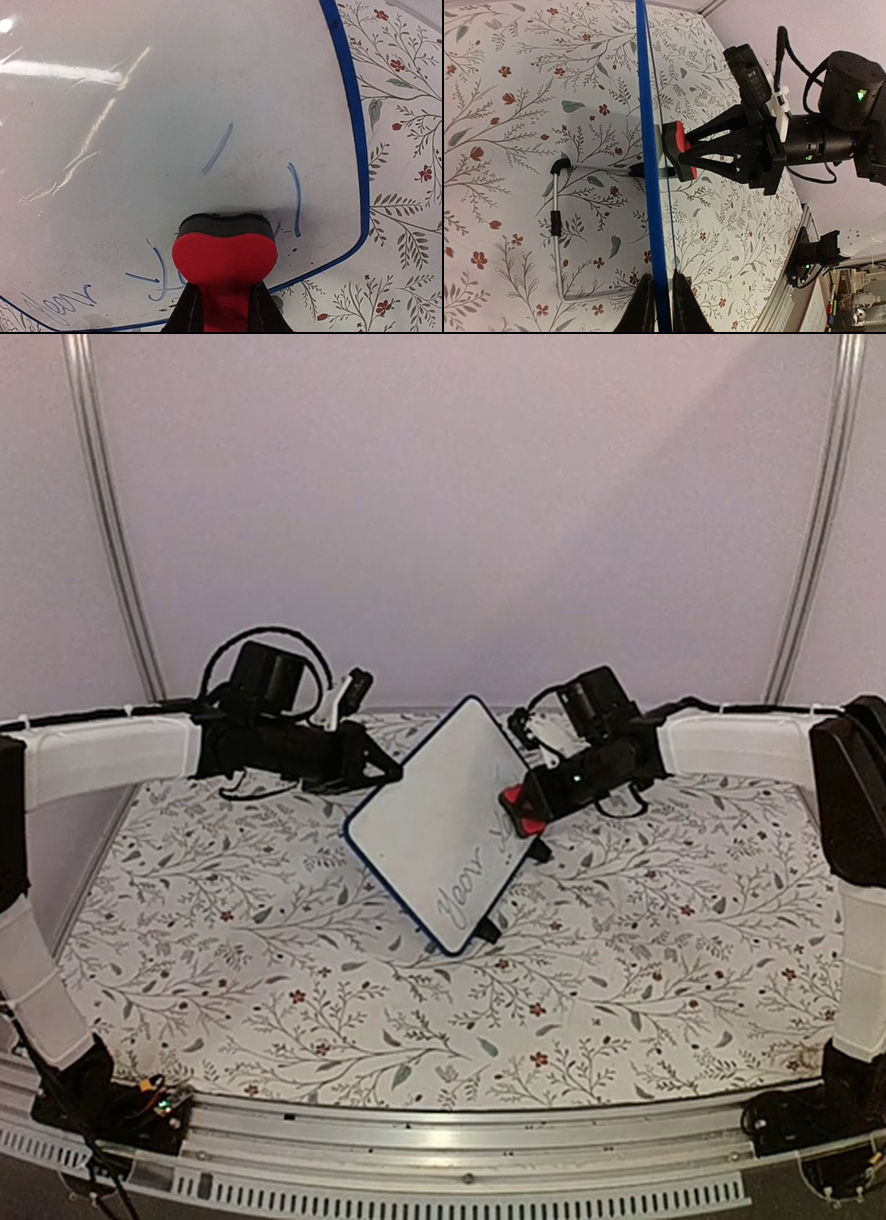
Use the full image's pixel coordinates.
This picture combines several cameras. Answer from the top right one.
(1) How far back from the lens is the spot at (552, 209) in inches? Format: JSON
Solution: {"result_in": 8.9}
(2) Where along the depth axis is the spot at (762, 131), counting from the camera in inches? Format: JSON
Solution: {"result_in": 8.5}
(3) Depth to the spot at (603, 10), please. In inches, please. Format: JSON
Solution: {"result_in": 14.2}
